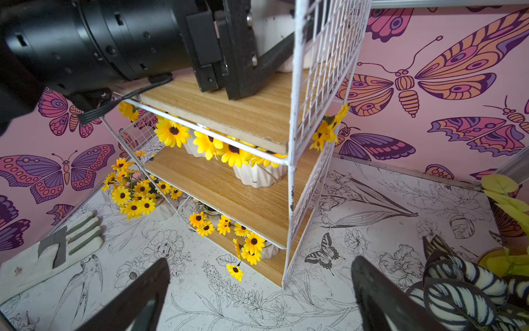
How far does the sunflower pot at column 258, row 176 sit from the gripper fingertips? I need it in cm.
16.3
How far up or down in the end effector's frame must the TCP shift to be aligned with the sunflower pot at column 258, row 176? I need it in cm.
down: 4.2
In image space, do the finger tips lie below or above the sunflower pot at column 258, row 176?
below
